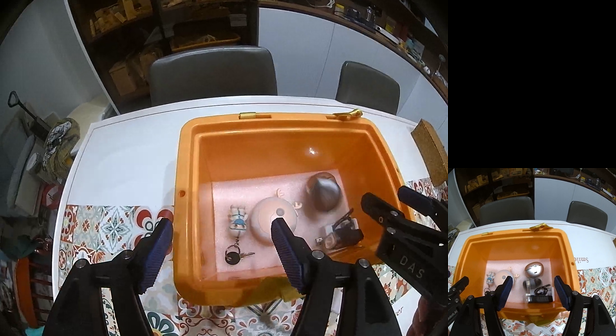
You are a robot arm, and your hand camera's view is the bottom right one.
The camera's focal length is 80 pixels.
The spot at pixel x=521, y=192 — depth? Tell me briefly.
The depth is 73.5 cm.

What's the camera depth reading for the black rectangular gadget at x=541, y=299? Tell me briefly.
The depth is 19.0 cm.

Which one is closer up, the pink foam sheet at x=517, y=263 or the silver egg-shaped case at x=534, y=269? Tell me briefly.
The silver egg-shaped case, it seems.

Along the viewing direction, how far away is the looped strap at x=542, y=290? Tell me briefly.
That's 20.9 cm.

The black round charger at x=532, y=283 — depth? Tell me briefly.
It's roughly 22.0 cm from the lens.

